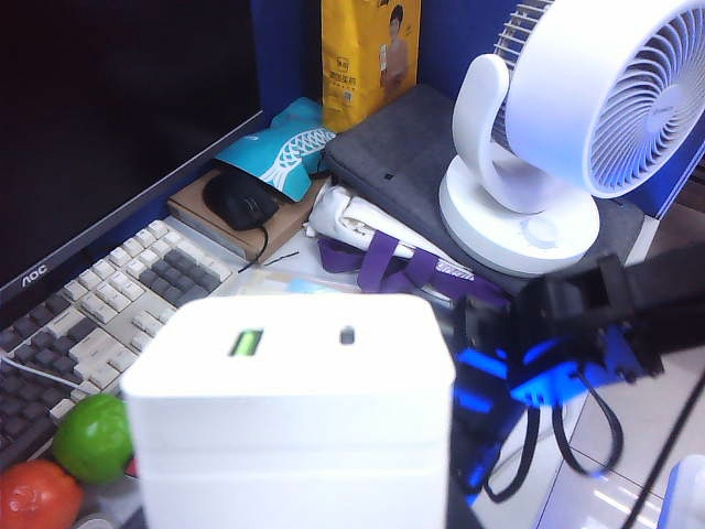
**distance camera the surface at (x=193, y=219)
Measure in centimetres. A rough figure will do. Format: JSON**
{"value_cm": 71}

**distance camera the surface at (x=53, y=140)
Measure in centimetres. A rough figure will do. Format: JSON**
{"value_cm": 39}

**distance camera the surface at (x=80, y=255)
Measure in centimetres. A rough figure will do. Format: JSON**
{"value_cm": 60}

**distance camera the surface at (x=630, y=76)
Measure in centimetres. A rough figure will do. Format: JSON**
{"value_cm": 42}

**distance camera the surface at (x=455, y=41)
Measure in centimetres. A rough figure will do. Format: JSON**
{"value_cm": 80}

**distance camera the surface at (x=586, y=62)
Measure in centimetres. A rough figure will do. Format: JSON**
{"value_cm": 43}

